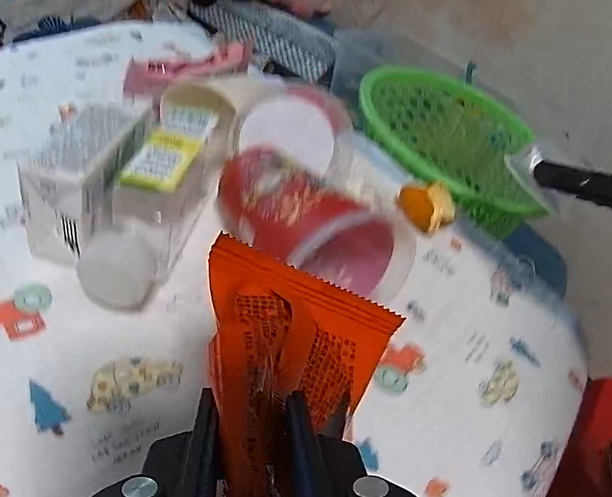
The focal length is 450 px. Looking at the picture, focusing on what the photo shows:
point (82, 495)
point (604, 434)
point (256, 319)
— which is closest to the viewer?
point (256, 319)

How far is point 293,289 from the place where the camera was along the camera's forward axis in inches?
5.04

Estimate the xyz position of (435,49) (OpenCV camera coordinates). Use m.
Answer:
(0.365, -0.546, 1.130)

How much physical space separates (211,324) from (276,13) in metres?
1.188

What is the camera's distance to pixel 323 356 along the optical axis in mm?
125

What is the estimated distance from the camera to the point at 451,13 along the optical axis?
1052 mm

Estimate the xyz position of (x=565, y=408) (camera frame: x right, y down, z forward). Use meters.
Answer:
(0.201, 0.114, 0.289)

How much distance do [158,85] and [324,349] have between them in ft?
0.995

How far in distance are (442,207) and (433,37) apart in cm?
94.6

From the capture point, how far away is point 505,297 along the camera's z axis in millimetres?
355

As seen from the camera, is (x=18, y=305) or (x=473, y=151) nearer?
(x=18, y=305)

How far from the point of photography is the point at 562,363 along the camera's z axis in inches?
12.66

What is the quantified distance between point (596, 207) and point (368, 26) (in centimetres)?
80.2

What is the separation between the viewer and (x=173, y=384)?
21.3 centimetres

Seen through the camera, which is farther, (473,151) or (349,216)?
(473,151)

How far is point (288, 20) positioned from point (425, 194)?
1.007 metres

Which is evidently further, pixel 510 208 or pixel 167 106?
pixel 510 208

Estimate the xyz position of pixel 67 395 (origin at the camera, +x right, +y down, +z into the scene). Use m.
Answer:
(-0.114, 0.070, 0.189)

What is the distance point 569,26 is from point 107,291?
3.745 ft

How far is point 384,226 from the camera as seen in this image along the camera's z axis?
25.2 centimetres

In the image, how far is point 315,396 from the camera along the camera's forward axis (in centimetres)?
12.1

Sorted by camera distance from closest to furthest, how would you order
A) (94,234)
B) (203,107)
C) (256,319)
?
(256,319) < (94,234) < (203,107)

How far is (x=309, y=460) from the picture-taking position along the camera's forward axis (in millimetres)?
84
